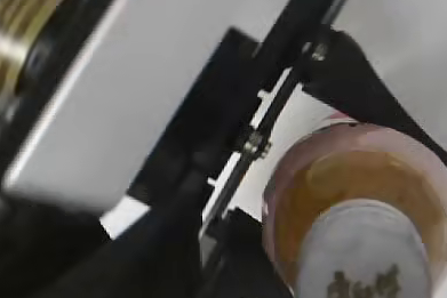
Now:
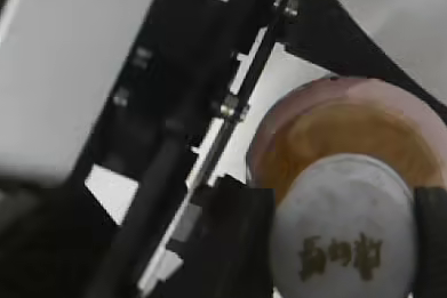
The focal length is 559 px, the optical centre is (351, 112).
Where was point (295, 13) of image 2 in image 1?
[321, 58]
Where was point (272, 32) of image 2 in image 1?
[296, 73]
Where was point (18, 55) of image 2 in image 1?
[93, 92]
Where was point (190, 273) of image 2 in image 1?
on the gripper
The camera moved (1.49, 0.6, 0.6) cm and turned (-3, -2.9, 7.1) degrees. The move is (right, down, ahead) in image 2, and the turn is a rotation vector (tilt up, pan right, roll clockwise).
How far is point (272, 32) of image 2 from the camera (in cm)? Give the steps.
Same point in image 1: (296, 73)
Lens distortion: small
Corrected for the turn = (296, 73) rotated by (3, 2.9, -7.1) degrees = (318, 49)
Disparity in x = 318 − 272 = 46 px
Pixels from centre = 318 − 351 = -33 px
Depth = (focal length × move right − pixels from centre × move ahead) / disparity = (559 × 1.49 − (-33) × 0.6) / 46 = (832.91 − (-19.8)) / 46 = 852.71 / 46 = 18.5 cm
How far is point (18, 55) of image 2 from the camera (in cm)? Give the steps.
Same point in image 1: (93, 92)
Lens distortion: small
Corrected for the turn = (93, 92) rotated by (3, 2.9, -7.1) degrees = (124, 93)
Disparity in x = 124 − 18 = 106 px
Pixels from centre = 124 − 351 = -227 px
Depth = (focal length × move right − pixels from centre × move ahead) / disparity = (559 × 1.49 − (-227) × 0.6) / 106 = (832.91 − (-136.2)) / 106 = 969.11 / 106 = 9.1 cm
